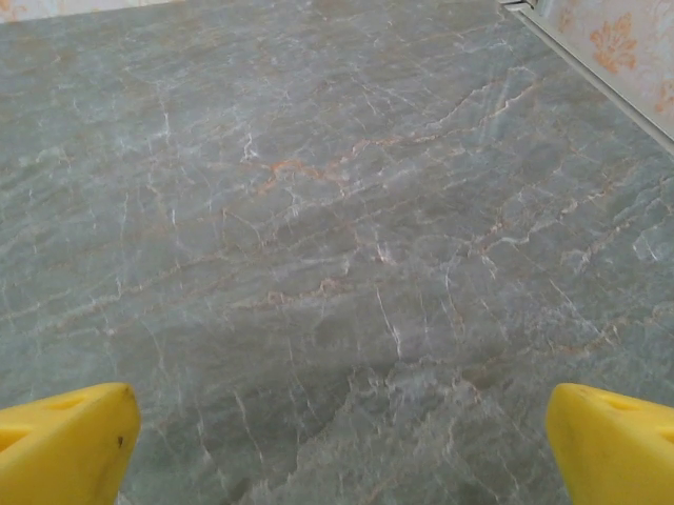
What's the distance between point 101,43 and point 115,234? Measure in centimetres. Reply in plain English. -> The Euclidean distance from point 101,43 to point 115,234 measures 22.4 cm.
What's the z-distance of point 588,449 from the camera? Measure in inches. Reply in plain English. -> Looking through the camera, point 588,449 is about 3.1 in away.
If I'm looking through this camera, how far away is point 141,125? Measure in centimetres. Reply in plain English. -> Point 141,125 lies at roughly 25.6 cm from the camera.
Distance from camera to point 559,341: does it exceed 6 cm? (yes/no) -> Yes
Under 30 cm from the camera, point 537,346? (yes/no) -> Yes
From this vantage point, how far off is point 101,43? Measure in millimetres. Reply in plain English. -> In camera coordinates, point 101,43 has a depth of 331 mm.
